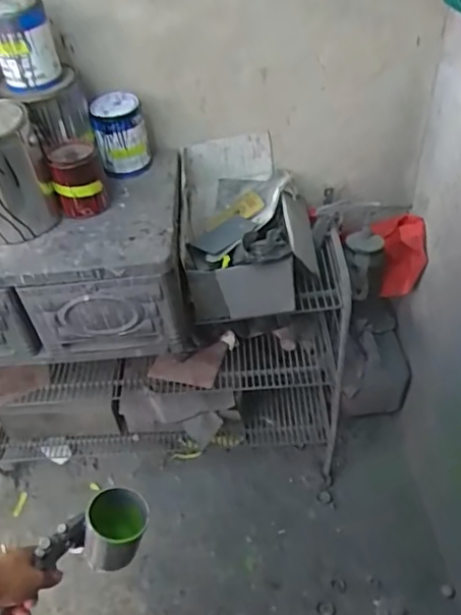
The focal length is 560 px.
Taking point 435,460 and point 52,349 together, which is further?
point 435,460

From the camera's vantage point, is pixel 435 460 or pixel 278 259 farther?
pixel 435 460

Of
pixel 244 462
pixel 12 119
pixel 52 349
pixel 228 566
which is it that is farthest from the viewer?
pixel 244 462

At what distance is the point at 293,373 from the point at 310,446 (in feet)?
0.99

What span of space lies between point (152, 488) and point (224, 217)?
82.9 cm

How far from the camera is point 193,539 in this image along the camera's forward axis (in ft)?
4.83

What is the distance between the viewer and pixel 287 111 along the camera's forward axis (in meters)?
1.30

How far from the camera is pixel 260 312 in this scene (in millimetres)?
1159

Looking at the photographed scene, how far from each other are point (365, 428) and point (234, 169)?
85.2 cm

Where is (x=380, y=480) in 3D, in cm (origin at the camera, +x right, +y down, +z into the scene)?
(41.4, 47.7, 154.6)

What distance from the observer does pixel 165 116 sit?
1.26 metres

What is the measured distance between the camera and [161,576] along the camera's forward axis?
4.658ft

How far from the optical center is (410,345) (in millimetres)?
1627

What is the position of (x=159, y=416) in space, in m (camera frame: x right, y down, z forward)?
(-0.189, 0.291, 1.484)

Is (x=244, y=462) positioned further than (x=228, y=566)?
Yes

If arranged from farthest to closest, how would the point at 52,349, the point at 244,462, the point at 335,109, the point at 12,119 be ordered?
the point at 244,462 → the point at 335,109 → the point at 52,349 → the point at 12,119

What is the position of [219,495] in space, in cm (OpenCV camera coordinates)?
(-3.2, 54.7, 161.4)

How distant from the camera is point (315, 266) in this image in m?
1.40

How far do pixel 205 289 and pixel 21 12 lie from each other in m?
0.58

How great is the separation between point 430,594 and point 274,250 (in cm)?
93.2

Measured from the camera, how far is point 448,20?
114.3 cm

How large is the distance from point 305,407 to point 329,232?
20.91 inches

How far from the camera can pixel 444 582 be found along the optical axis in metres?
1.35
